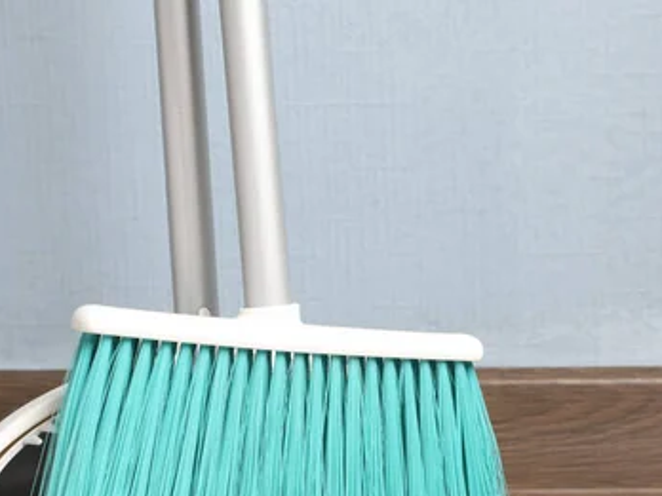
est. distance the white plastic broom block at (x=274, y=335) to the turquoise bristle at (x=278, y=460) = 60 mm
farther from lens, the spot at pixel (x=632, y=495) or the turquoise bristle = the spot at pixel (x=632, y=495)
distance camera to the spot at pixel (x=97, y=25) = 1234 mm
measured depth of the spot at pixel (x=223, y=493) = 1067 mm
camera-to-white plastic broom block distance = 1068 mm
